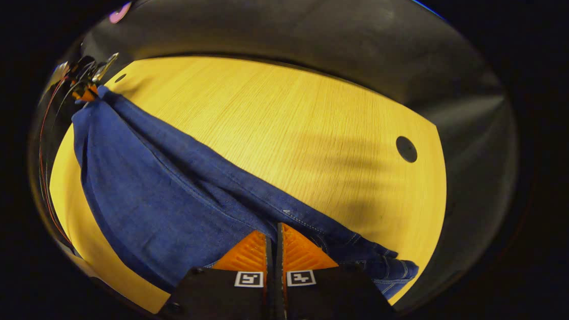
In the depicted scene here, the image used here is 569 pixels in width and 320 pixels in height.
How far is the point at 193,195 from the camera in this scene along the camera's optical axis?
15.5cm

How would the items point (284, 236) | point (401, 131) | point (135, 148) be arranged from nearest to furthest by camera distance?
point (284, 236)
point (135, 148)
point (401, 131)

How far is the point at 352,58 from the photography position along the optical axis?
20.9cm

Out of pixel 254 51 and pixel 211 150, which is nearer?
pixel 211 150

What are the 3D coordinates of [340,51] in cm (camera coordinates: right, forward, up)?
(9.8, 20.2, 20.6)

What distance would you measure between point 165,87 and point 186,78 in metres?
0.052

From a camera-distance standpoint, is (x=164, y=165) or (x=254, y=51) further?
(x=254, y=51)

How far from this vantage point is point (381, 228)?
0.164 meters

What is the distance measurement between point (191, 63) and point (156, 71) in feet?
0.421

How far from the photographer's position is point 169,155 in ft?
0.574

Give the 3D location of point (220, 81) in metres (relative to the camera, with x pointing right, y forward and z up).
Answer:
(-0.117, 0.253, 0.167)

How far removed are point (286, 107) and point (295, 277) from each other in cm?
23.2

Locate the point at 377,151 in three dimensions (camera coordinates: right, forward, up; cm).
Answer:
(13.9, 21.4, 1.5)

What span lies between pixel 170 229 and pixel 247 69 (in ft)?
1.089

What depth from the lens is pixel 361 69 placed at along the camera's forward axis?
0.740ft

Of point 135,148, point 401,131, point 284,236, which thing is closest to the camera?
point 284,236

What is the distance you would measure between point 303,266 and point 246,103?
9.43 inches

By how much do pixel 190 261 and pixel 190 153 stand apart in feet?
0.487

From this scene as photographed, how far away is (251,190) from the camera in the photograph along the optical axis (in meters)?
0.169

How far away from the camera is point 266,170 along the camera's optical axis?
18.6cm

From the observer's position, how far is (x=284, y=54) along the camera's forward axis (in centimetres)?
24.9

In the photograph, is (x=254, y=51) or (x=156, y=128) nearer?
(x=156, y=128)

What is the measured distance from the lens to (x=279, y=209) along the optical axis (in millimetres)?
162
